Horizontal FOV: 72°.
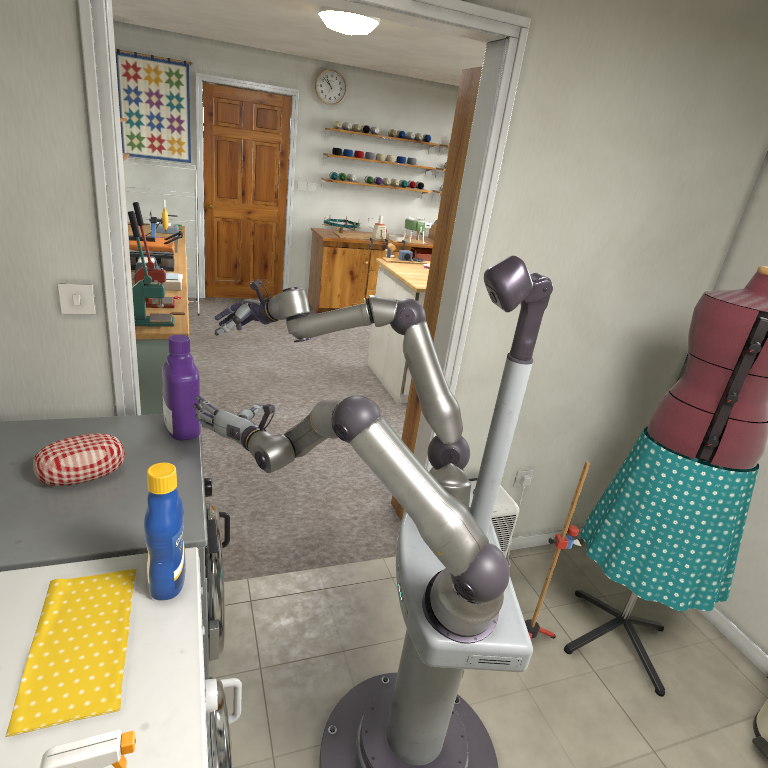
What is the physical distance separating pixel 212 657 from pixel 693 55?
7.807ft

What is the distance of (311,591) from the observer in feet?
7.107

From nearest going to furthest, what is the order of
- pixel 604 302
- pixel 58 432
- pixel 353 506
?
pixel 58 432, pixel 604 302, pixel 353 506

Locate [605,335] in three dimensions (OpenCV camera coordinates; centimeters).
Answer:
(90.8, -19.9, 216.6)

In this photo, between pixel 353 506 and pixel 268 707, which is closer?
pixel 268 707

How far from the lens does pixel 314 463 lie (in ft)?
9.871

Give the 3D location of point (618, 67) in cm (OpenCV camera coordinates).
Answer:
(75.0, -101.2, 168.9)

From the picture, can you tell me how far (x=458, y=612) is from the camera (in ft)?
3.343

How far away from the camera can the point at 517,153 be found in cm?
170.3

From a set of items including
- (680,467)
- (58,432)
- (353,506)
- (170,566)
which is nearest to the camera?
(170,566)

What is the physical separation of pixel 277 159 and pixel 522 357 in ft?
15.904

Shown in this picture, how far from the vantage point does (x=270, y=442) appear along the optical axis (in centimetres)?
120.0

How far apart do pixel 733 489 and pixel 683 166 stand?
3.807 ft

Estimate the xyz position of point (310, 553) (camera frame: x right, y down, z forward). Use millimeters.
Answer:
(-329, 758, 2362)

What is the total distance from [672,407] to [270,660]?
1.614 metres

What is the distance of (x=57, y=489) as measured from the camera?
126.6cm

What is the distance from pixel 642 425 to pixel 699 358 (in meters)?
0.814

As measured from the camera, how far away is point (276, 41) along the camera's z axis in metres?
4.220

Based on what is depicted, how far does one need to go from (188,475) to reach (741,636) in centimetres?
226.5

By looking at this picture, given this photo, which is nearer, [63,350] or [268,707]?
[63,350]

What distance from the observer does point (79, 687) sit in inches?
33.24

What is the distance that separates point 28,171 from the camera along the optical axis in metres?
1.309

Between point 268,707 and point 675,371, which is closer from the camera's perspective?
point 268,707
